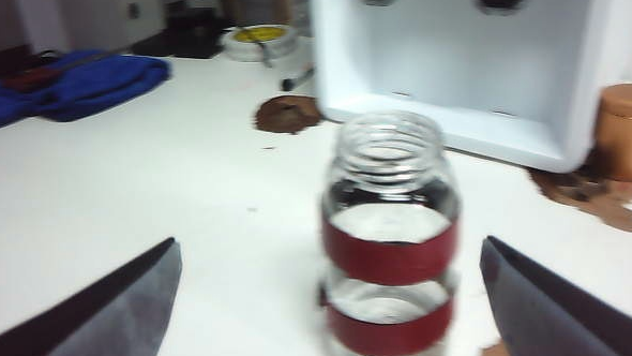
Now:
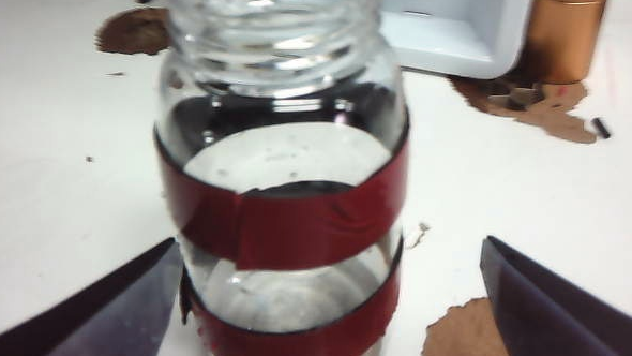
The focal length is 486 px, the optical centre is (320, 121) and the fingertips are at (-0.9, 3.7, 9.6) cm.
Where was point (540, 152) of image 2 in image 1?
[592, 236]
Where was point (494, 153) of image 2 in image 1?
[554, 233]
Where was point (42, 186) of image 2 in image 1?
[222, 225]
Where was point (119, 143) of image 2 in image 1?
[272, 200]
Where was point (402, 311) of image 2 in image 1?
[459, 332]
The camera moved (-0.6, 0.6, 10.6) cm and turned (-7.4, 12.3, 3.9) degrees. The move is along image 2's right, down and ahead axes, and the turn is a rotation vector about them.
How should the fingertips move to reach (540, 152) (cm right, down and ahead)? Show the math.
Same point in image 1: (592, 236)
Lens distortion: small
With the camera's turn undone = (592, 236) rotated by (7.4, -12.3, -3.9) degrees = (469, 151)
Parallax in x = 469 - 540 = -71 px
Pixels from centre = 469 - 320 = 149 px
Depth = (focal length * move right - pixels from centre * move ahead) / parallax = (486 * (-0.6) - 149 * 10.6) / (-71) = (-291.6 - 1579.4) / (-71) = -1871 / (-71) = 26.4 cm
Right of the camera = (x - centre x) * depth / focal length = (540 - 320) * 26.4 / 486 = 12.0 cm
Down from the camera = (y - centre y) * depth / focal length = (152 - 121) * 26.4 / 486 = 1.7 cm
From the fingertips = (right, down, depth) - fingertips = (12.0, 1.7, 26.4) - (-0.9, 3.7, 9.6) = (12.9, -2.0, 16.8) cm
Between the fingers? no
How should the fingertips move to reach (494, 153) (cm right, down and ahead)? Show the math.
Same point in image 1: (554, 233)
Lens distortion: small
With the camera's turn undone = (554, 233) rotated by (7.4, -12.3, -3.9) degrees = (437, 151)
Parallax in x = 437 - 494 = -57 px
Pixels from centre = 437 - 320 = 117 px
Depth = (focal length * move right - pixels from centre * move ahead) / parallax = (486 * (-0.6) - 117 * 10.6) / (-57) = (-291.6 - 1240.2) / (-57) = -1531.8 / (-57) = 26.9 cm
Right of the camera = (x - centre x) * depth / focal length = (494 - 320) * 26.9 / 486 = 9.6 cm
Down from the camera = (y - centre y) * depth / focal length = (153 - 121) * 26.9 / 486 = 1.8 cm
From the fingertips = (right, down, depth) - fingertips = (9.6, 1.8, 26.9) - (-0.9, 3.7, 9.6) = (10.5, -1.9, 17.3) cm
Between the fingers? no
